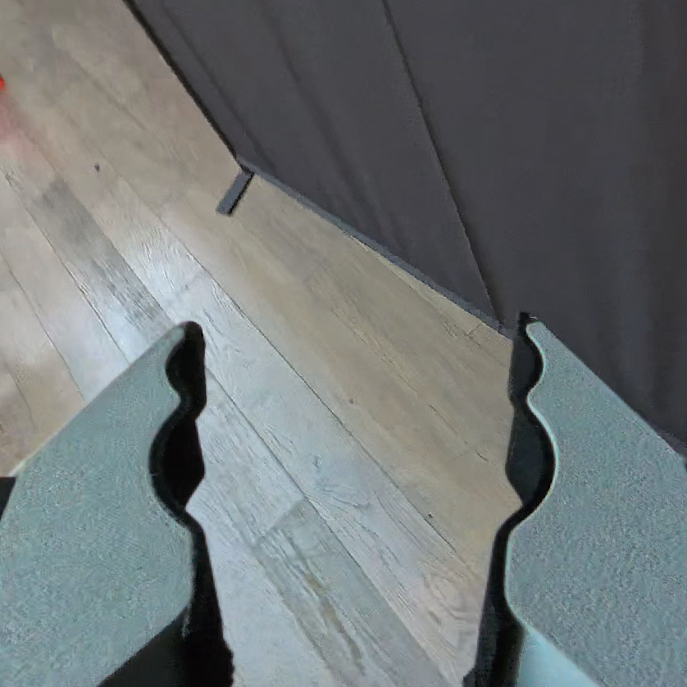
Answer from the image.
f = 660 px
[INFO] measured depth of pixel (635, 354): 94.0 cm
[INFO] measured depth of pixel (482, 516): 123.2 cm
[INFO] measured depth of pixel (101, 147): 237.8 cm
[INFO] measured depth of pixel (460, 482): 128.1 cm
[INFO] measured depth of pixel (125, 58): 256.4 cm
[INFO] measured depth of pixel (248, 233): 185.7 cm
